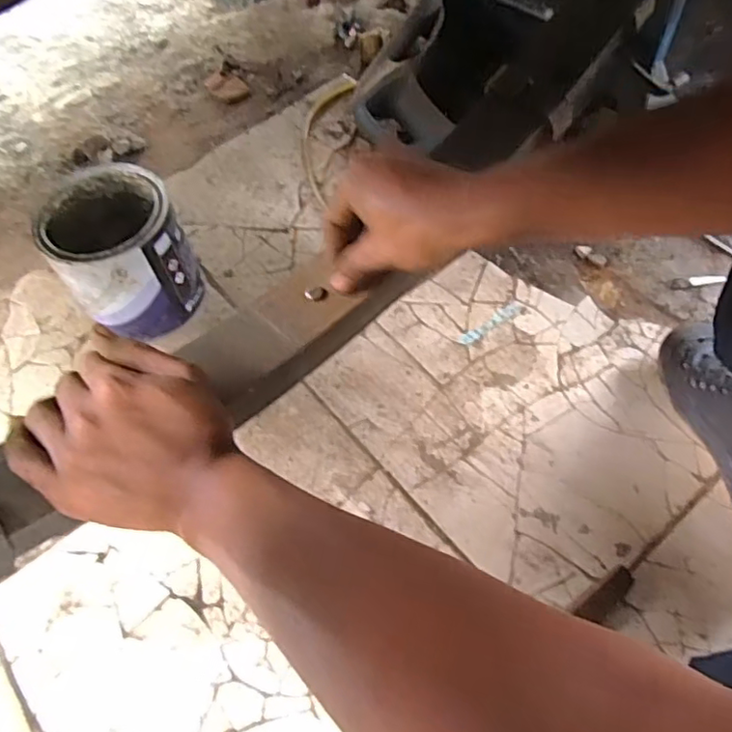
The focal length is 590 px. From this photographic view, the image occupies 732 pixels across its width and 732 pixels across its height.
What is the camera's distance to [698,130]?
1.010 feet

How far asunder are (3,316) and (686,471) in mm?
829

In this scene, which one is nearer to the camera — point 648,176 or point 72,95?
point 648,176

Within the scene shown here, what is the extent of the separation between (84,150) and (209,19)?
0.373 m

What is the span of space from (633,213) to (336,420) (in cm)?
41.6

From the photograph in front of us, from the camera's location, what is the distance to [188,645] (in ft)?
1.853

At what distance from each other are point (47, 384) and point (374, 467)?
40.6 centimetres

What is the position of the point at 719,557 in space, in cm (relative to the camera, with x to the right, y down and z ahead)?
(33.9, 18.4, 56.8)

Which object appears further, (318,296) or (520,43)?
(520,43)

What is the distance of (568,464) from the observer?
635 mm

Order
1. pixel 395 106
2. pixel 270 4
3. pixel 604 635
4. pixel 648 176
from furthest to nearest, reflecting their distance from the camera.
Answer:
pixel 270 4, pixel 395 106, pixel 648 176, pixel 604 635

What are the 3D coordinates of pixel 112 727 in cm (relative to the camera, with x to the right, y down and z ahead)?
(-22.8, 32.5, 53.2)

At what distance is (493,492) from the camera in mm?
625

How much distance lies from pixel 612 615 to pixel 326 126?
75.8cm

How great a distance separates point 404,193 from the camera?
14.79 inches

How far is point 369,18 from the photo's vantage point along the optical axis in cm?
103.3

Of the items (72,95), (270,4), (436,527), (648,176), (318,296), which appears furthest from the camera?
(270,4)

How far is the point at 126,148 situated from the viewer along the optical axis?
2.915 feet

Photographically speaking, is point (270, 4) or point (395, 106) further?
point (270, 4)

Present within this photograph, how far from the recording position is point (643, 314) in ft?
2.431

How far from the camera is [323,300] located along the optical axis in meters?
0.458

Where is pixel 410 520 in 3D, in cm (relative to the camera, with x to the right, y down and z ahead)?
(4.7, 16.1, 61.8)

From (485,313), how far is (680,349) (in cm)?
22.3
